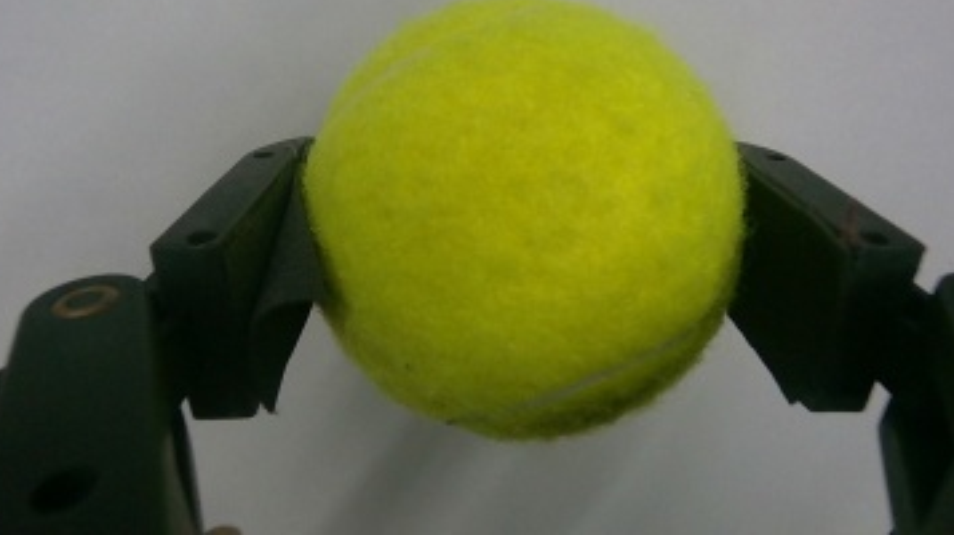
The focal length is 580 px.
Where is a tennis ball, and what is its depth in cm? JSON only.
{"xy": [525, 180], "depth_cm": 7.4}
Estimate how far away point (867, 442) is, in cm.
15.1
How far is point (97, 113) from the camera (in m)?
0.146
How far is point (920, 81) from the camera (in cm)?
15.8
